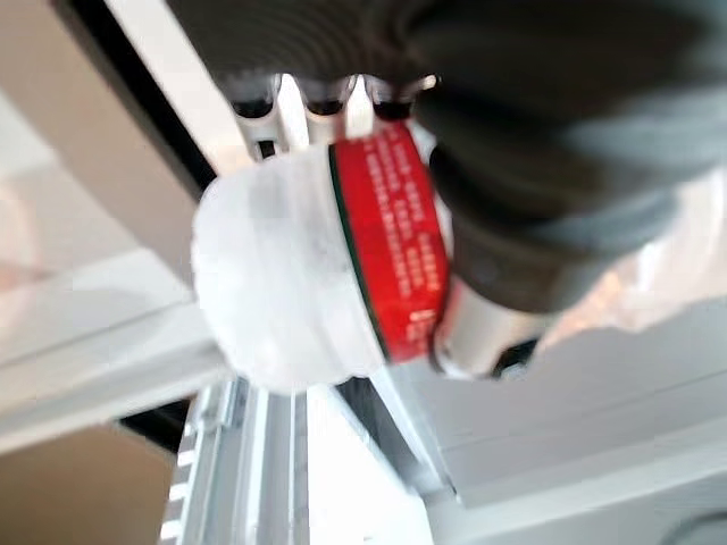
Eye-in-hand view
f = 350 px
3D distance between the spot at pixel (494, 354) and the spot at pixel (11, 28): 23.5 cm.
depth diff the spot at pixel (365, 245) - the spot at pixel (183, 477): -22.5 cm.
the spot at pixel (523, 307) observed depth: 7.2 cm.
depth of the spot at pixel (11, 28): 14.8 cm.
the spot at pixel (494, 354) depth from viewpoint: 9.0 cm.
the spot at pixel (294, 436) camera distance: 30.0 cm.
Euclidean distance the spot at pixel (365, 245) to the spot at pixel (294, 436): 25.9 cm.
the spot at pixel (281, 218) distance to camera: 9.2 cm.
